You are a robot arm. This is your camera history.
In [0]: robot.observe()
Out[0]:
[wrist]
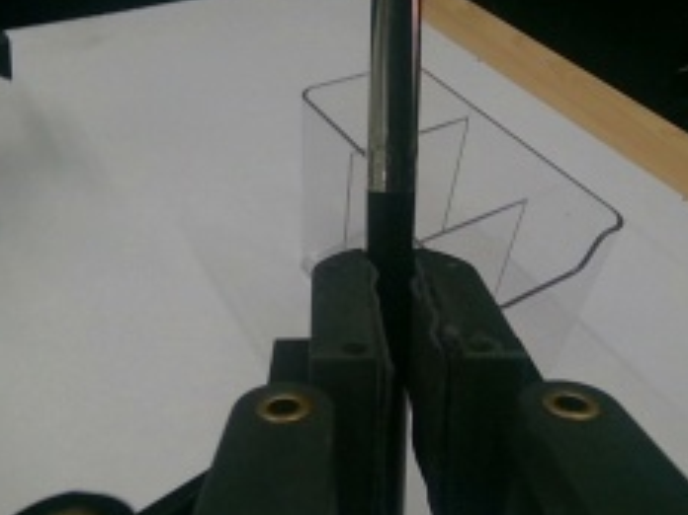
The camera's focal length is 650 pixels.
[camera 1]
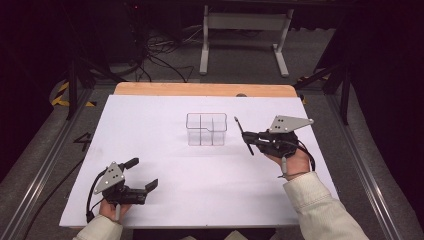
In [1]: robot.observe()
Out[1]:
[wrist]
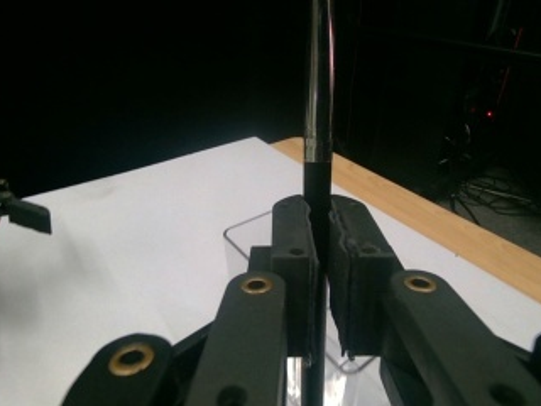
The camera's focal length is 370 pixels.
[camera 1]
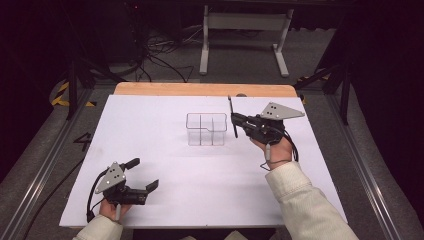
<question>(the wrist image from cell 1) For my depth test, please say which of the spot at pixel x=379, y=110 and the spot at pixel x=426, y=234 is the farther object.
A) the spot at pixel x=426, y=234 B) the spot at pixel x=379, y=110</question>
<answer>B</answer>
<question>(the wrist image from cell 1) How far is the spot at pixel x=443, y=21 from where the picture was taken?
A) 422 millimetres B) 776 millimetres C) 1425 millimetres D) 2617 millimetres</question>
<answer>C</answer>
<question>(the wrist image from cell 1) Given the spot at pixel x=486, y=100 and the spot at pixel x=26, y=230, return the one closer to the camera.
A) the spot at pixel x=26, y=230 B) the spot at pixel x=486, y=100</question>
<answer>A</answer>
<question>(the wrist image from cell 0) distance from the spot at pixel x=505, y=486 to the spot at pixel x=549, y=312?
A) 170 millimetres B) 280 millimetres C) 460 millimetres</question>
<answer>A</answer>
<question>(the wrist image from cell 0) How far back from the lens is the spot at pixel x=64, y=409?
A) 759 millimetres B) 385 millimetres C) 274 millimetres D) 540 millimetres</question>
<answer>C</answer>
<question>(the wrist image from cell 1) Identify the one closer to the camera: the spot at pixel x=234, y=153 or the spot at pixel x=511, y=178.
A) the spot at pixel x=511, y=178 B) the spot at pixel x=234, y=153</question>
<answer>B</answer>
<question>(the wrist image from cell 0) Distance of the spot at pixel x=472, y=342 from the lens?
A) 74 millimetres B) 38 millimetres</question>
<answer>A</answer>
